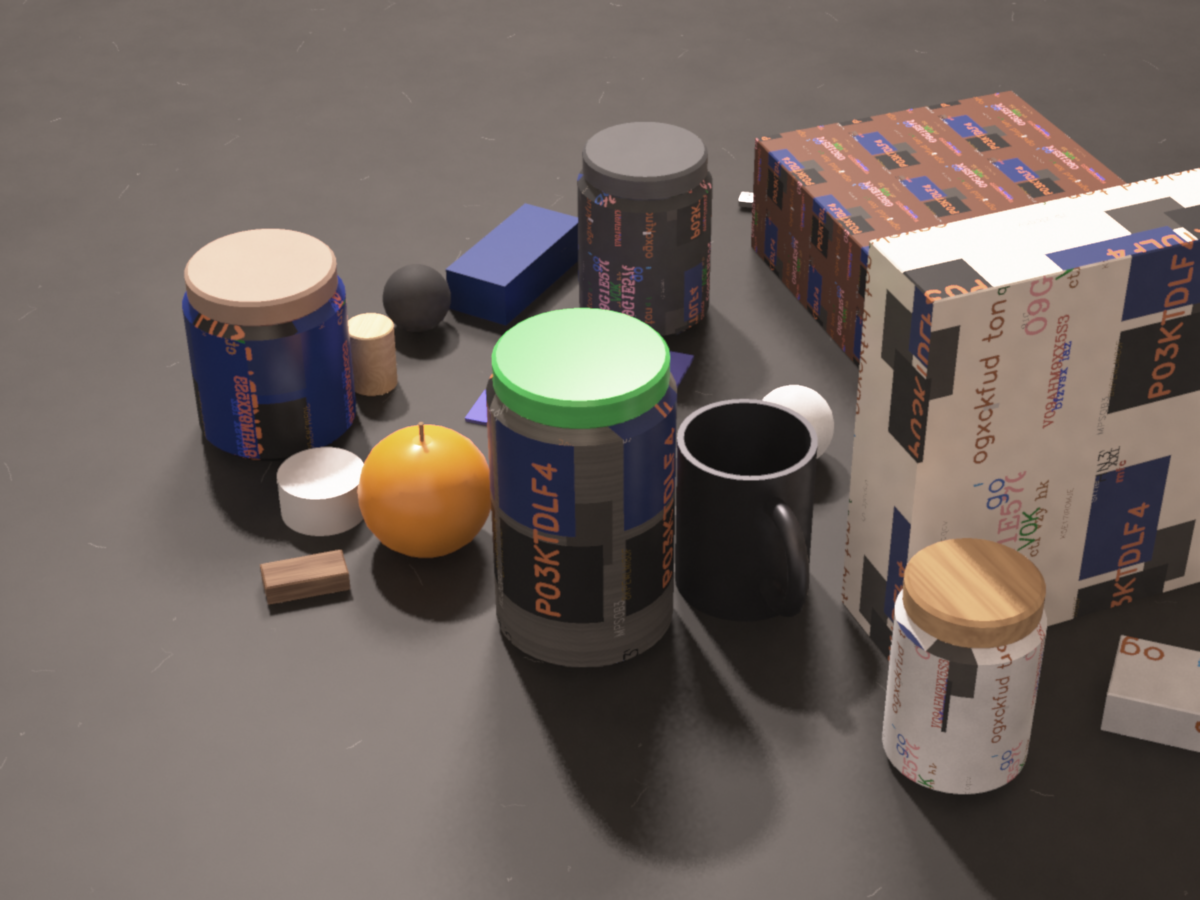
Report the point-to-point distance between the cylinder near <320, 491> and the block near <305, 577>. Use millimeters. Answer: 55 millimeters.
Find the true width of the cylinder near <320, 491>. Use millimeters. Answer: 39 millimeters.
